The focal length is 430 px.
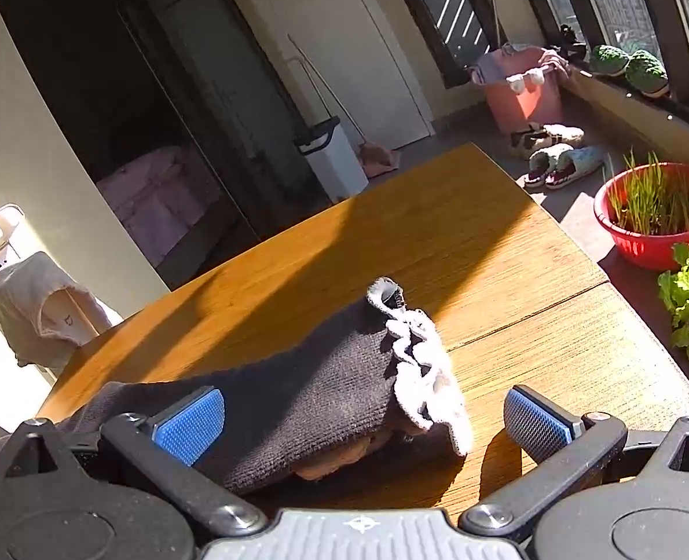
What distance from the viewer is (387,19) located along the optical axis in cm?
212.9

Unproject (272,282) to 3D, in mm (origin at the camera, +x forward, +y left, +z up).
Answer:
(370, 62, -2)

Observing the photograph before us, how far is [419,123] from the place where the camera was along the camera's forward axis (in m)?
2.410

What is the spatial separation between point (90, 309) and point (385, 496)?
590 mm

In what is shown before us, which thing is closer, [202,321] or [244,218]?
[202,321]

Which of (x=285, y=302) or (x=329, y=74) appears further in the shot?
(x=329, y=74)

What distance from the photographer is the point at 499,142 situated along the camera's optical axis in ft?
6.003

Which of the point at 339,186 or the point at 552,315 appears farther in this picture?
the point at 339,186

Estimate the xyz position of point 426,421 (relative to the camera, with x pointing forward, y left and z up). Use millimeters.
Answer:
(126, -25, -44)

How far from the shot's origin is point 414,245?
0.298 m

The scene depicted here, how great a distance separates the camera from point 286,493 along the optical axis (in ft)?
0.482

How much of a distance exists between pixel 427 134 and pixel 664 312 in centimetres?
199.2

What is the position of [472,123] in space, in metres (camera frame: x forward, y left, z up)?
(2.218, -0.707, 0.875)

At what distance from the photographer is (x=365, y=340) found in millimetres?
165

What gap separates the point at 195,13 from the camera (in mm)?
1952

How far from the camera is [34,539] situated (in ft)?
0.130

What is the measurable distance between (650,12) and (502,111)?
1049 millimetres

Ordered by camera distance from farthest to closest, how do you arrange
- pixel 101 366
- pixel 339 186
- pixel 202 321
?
pixel 339 186 > pixel 101 366 > pixel 202 321

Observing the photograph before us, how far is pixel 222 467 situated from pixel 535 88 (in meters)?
1.915

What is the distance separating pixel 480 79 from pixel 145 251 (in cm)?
182.3

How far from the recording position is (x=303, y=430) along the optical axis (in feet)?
0.468

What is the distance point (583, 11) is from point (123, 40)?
1.954 meters

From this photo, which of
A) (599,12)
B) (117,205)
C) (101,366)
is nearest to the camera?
(101,366)
